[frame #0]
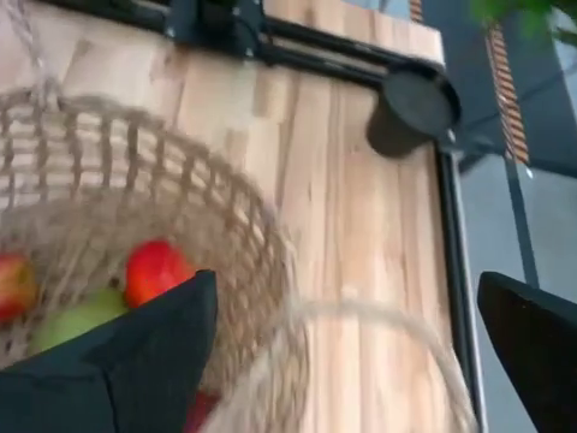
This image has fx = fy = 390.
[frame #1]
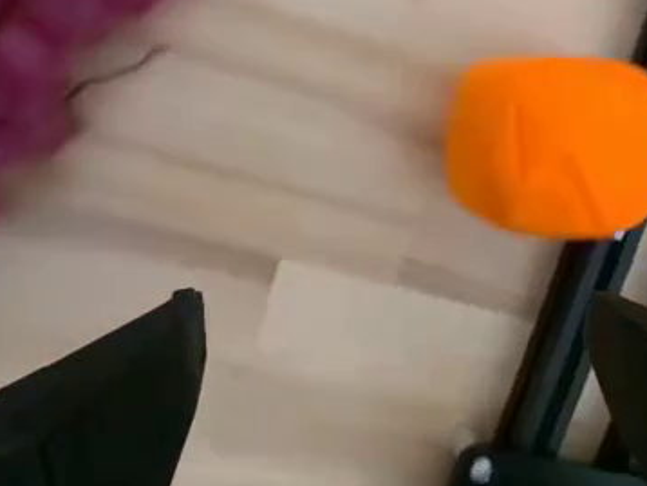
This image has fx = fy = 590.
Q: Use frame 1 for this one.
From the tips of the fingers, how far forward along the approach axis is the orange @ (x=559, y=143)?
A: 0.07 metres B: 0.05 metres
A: A
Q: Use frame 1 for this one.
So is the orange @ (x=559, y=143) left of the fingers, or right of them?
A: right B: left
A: A
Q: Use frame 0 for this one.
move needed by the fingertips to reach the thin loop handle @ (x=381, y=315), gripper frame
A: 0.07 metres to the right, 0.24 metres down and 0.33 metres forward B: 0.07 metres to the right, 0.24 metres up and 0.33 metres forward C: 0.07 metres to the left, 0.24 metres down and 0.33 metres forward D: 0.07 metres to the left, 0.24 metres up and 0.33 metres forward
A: A
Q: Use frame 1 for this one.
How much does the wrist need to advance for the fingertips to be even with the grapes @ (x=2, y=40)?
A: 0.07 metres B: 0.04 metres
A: A
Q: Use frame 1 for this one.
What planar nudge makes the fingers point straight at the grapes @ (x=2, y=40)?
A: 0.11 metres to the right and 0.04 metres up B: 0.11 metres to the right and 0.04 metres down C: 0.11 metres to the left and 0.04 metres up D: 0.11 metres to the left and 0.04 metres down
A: C
